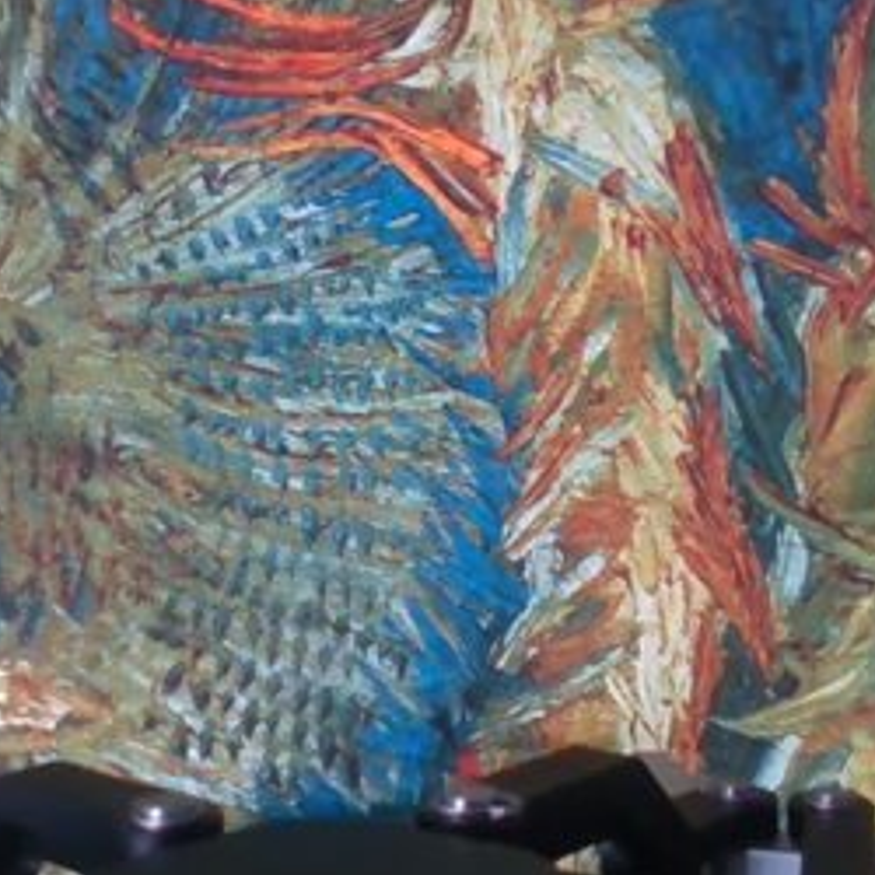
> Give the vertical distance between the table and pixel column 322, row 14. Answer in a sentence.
Its height is 0.0 centimetres.
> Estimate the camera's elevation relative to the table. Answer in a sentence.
The camera is at 42.8 centimetres.
